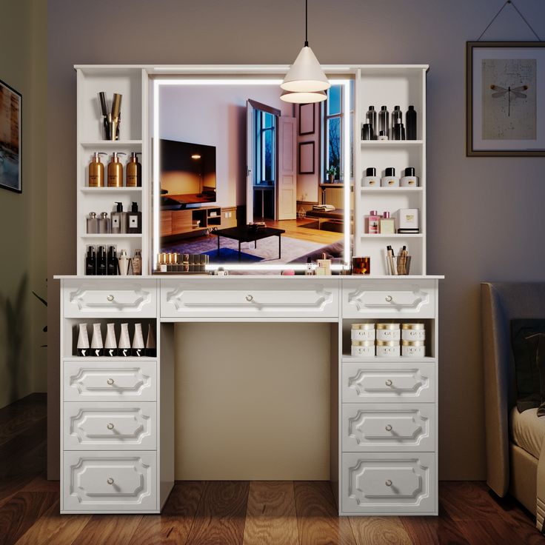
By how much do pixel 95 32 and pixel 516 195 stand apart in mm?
2492

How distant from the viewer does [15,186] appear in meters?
4.77

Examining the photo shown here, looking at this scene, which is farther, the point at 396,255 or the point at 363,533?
the point at 396,255

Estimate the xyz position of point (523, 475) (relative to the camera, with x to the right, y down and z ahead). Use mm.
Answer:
(1190, 962, 2635)

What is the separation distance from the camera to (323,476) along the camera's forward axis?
3088mm

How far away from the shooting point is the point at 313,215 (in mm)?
3062

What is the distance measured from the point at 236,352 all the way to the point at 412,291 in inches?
40.3

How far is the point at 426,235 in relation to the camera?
3.03 meters

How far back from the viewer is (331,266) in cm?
304

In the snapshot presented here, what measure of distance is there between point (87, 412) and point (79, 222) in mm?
981

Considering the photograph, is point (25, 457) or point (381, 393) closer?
point (381, 393)

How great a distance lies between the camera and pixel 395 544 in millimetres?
2365

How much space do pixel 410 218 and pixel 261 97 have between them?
1040 mm

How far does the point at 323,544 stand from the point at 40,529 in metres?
1.26

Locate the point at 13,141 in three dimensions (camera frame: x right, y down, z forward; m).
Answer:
(-2.20, -1.11, 4.73)

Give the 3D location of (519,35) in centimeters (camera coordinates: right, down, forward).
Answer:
(136, -131, 306)

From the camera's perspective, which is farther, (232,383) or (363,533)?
(232,383)

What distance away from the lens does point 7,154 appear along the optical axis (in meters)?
4.60

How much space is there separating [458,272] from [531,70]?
46.5 inches

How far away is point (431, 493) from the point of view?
265 cm

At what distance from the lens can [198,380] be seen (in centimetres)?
309
